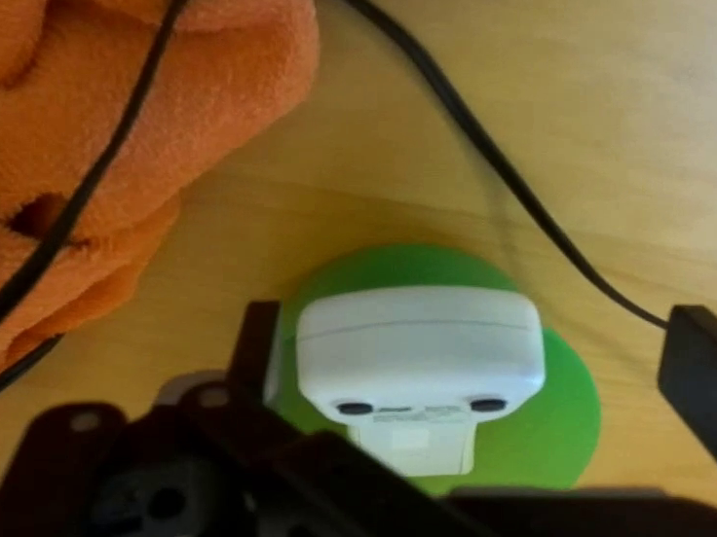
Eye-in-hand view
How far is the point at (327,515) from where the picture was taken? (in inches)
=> 3 in
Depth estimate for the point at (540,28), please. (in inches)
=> 8 in
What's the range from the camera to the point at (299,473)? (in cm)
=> 9 cm
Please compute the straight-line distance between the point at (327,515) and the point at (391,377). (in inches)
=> 3 in
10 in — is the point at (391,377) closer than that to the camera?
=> Yep
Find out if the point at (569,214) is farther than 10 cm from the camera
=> Yep
